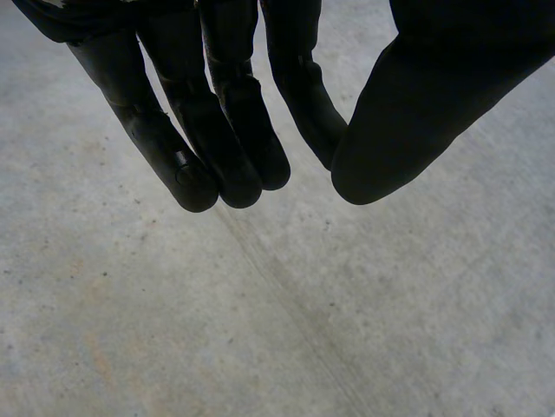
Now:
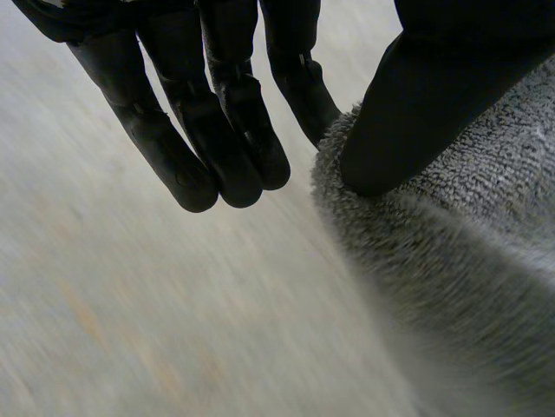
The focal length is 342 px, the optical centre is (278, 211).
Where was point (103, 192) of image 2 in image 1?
[127, 258]
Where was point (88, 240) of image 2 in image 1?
[111, 297]
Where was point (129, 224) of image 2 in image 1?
[146, 287]
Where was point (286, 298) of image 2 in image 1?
[267, 359]
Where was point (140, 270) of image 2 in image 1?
[151, 326]
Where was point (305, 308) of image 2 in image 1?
[281, 369]
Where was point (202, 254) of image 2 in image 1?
[202, 316]
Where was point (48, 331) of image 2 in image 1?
[70, 372]
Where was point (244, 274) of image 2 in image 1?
[235, 337]
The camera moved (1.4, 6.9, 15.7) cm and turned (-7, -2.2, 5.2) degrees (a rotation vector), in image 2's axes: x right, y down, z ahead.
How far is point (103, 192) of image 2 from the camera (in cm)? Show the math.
Same point in image 1: (127, 258)
Lens distortion: small
With the camera's turn undone = (127, 258) rotated by (7, 2.2, -5.2) degrees = (147, 228)
Shift in x = 147 - 103 = 44 px
Pixels from centre = 147 - 278 = -131 px
Depth = (focal length * move right - pixels from centre * move ahead) / shift = (342 * 1.4 - (-131) * 15.7) / 44 = (478.8 - (-2056.7)) / 44 = 2535.5 / 44 = 57.6 cm
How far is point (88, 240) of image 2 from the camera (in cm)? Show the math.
Same point in image 1: (111, 297)
Lens distortion: small
With the camera's turn undone = (111, 297) rotated by (7, 2.2, -5.2) degrees = (137, 266)
Shift in x = 137 - 88 = 49 px
Pixels from centre = 137 - 278 = -141 px
Depth = (focal length * move right - pixels from centre * move ahead) / shift = (342 * 1.4 - (-141) * 15.7) / 49 = (478.8 - (-2213.7)) / 49 = 2692.5 / 49 = 54.9 cm
